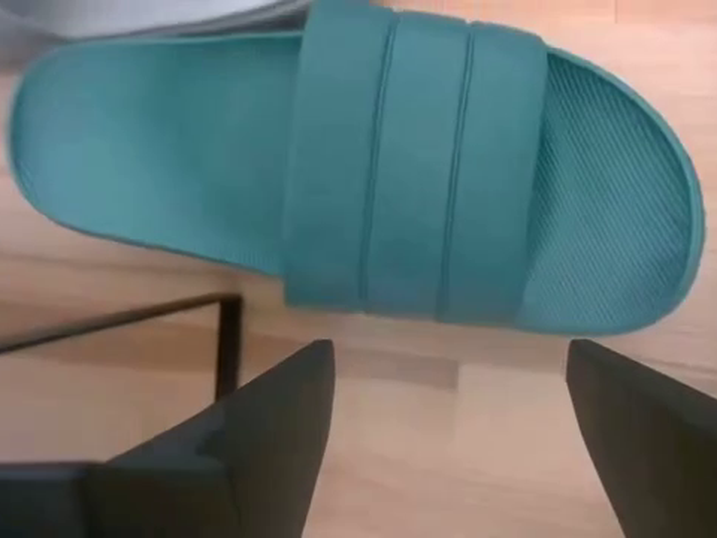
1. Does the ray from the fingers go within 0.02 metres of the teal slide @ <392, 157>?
No.
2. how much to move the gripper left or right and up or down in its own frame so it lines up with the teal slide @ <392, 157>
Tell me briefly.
It's 0.016 metres left and 0.037 metres up.
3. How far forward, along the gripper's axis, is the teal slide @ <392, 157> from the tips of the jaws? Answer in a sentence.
Ignoring sideways offset, the teal slide @ <392, 157> is ahead of the fingertips along the gripper's axis by 0.049 metres.
